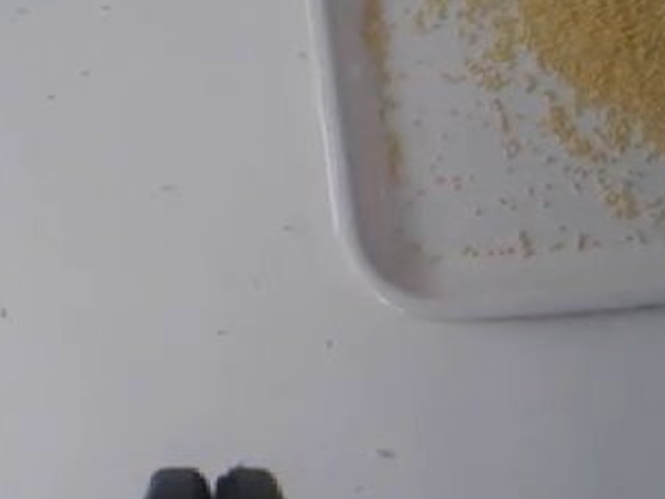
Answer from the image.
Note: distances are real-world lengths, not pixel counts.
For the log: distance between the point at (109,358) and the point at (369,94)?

About 11.7 cm, straight-line.

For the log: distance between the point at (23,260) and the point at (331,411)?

About 10.9 cm, straight-line.

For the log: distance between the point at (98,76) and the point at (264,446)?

About 13.0 cm, straight-line.

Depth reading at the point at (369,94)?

It's about 34.8 cm away.

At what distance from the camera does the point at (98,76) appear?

It's 34.9 cm away.

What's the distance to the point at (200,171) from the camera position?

I'd estimate 34.7 cm.

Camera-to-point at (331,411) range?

That's 34.0 cm.

